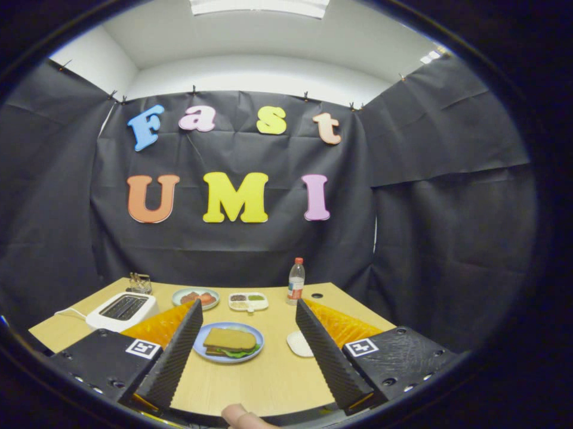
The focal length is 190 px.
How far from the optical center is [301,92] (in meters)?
1.16

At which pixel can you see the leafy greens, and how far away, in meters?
[239,354], 0.334 meters

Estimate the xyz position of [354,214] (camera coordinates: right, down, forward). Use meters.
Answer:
(0.435, 0.000, 1.165)

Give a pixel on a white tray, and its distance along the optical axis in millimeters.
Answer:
(298, 344), 424 millimeters

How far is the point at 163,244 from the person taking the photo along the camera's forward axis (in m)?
0.87

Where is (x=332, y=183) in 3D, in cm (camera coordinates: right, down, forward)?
(28.9, -21.9, 115.0)

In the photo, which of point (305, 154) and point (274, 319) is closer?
point (274, 319)

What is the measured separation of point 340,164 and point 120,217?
138.2 centimetres

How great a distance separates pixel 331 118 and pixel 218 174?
0.92 meters

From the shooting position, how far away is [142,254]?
81.0 cm

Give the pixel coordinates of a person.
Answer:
(240, 414)

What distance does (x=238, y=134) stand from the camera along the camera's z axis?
1039 millimetres

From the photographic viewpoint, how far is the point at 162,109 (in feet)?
2.94

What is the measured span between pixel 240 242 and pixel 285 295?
40.7cm

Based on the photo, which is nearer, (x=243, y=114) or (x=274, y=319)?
(x=274, y=319)

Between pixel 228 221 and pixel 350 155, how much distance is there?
92.2 centimetres

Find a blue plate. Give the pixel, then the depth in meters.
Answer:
(201,356), 0.308 meters

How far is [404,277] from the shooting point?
89.4 cm

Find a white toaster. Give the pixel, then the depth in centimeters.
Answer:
[121, 309], 25.9 centimeters

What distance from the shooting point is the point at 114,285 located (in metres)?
0.58

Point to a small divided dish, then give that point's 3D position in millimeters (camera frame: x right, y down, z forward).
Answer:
(248, 302), at (-141, 410, 692)

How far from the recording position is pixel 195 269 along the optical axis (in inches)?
35.88
